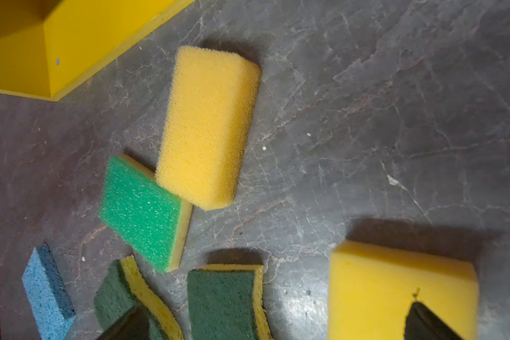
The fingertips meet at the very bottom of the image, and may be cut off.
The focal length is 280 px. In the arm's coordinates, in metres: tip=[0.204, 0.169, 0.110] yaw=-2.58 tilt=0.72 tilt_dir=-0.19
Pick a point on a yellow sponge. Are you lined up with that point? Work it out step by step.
Yellow sponge: at (374, 308)
Spot straight below the gripper: (342, 264)
Gap right in the picture ≈ 0.017 m
Gap up in the picture ≈ -0.019 m
Picture right, in the arm's axes = (cos(yaw), sin(yaw)) = (cos(-2.58), sin(-2.58)) = (-0.846, -0.533)
Picture up, in the arm's axes = (-sin(yaw), cos(yaw)) = (0.533, -0.846)
Move = gap right × picture right + gap up × picture up = 0.017 × (-0.846, -0.533) + (-0.019) × (0.533, -0.846) = (-0.025, 0.007) m
New position = tip + move = (0.204, 0.169) + (-0.025, 0.007) = (0.179, 0.176) m
Length of the move = √((-0.025)² + 0.007²) = 0.026 m
Lined up (within 0.02 m)? 0.026 ≥ 0.02, so no
